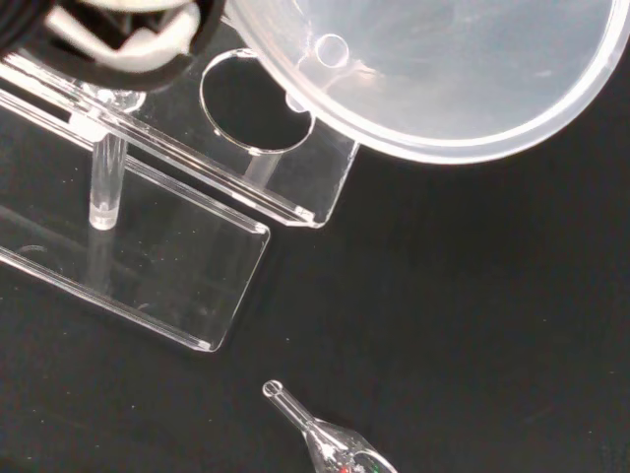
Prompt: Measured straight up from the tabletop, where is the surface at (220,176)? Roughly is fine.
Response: Approx. 18 centimeters.

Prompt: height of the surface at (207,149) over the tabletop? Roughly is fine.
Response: Approx. 19 centimeters.

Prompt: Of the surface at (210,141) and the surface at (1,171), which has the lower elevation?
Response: The surface at (1,171).

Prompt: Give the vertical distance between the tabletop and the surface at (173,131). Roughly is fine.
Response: Approx. 19 centimeters.

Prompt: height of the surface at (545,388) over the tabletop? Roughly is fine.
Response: Approx. 0 centimeters.

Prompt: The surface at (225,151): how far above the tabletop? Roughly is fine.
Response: Approx. 19 centimeters.

